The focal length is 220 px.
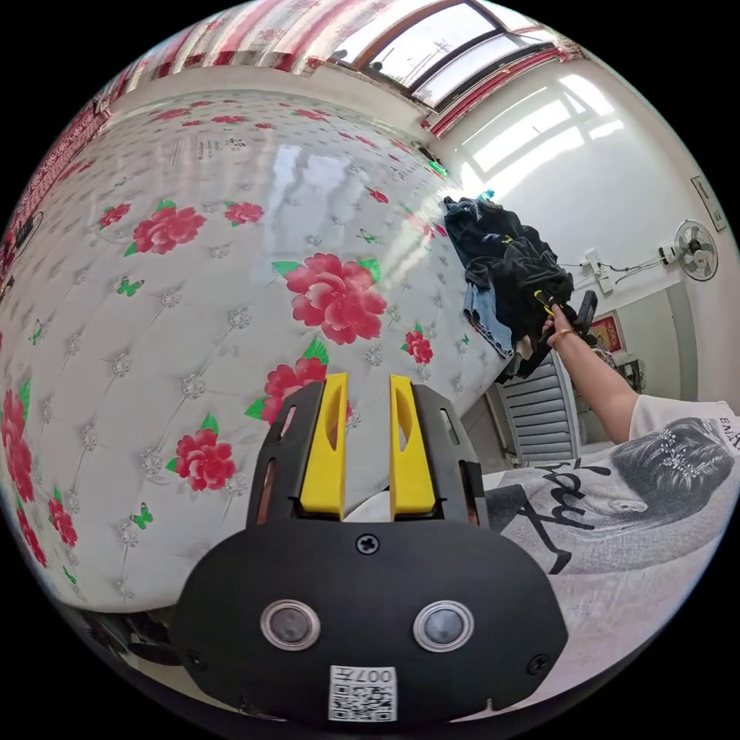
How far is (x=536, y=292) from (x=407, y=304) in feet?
1.815

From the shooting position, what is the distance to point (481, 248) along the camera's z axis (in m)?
0.792

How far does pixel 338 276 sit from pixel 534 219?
1.865 m

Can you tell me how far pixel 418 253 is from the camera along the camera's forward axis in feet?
2.033

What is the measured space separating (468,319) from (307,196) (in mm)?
605

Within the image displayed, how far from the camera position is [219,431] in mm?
242

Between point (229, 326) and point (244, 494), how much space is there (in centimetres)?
24.4

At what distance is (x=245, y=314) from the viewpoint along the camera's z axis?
30.1 cm

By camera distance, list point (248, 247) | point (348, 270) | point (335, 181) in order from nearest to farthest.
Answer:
point (248, 247), point (348, 270), point (335, 181)

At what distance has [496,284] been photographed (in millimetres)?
756

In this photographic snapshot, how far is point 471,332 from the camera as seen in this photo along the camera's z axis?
644 mm

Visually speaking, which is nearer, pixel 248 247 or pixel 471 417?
pixel 248 247

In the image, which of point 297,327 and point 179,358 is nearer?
point 179,358

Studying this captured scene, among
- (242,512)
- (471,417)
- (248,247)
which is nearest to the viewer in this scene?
(242,512)

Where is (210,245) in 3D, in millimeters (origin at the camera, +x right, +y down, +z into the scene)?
(-298, -236, 286)

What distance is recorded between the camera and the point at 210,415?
242mm

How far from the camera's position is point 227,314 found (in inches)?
11.18

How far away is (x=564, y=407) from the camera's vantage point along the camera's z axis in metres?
1.500

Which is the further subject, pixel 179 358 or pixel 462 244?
pixel 462 244

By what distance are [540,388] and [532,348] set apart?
1.213m

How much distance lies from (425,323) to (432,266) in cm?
26.5

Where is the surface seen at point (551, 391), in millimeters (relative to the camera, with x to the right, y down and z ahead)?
(1630, 151, 1565)

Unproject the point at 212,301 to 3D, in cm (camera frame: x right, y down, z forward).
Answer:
(-25.4, -11.6, 27.5)
